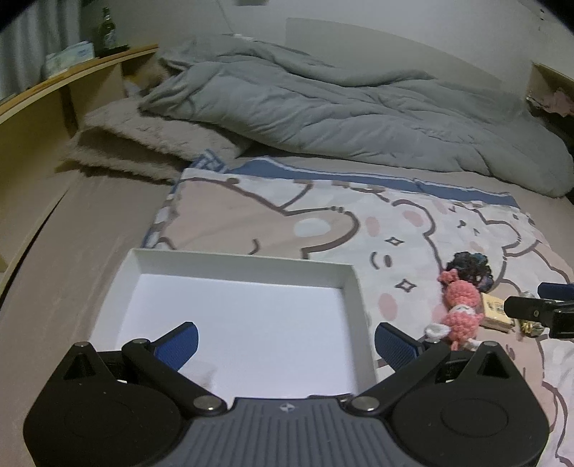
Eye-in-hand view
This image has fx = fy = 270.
Does the camera see the point at (267, 42) from a shorter distance than the point at (165, 209)? Yes or no? No.
How much distance separates the camera from the point at (474, 313)? Tell me briefly. Along the camera's viewing axis, the point at (474, 313) is 0.306m out.
Guess how far the point at (143, 163) is from the lens. Tell me briefly. In this image, the depth of the point at (143, 163) is roughly 0.545m.
Could you work out the distance between the point at (267, 42) and the point at (143, 163)? Tell me briefly. Going straight from the point at (267, 42) to the point at (143, 163) covers 0.712m.
